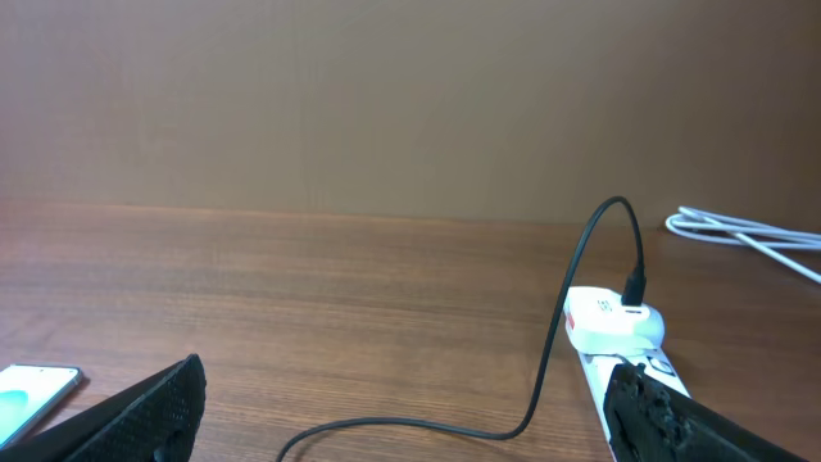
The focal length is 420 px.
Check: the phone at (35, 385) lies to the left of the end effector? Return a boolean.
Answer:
True
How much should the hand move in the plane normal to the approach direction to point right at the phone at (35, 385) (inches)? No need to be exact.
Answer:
12 inches left / 7 inches down
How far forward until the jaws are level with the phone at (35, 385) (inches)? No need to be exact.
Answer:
7 inches
